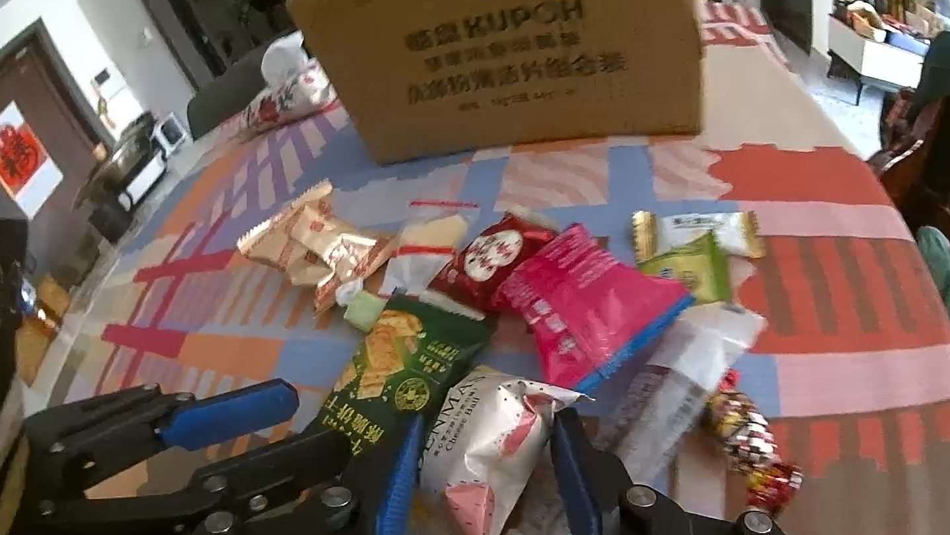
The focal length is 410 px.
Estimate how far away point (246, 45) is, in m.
2.061
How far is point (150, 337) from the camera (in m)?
0.273
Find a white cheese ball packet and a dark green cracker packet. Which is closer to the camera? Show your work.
White cheese ball packet: at (495, 450), depth ≈ 10.6 cm
Dark green cracker packet: at (402, 370), depth ≈ 15.2 cm
Depths: 10.6 < 15.2
Closer to the camera: white cheese ball packet
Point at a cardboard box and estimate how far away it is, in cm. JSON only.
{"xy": [514, 46], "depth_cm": 18.6}
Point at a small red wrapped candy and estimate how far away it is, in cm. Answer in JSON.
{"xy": [752, 443], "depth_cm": 9.2}
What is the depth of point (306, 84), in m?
0.417
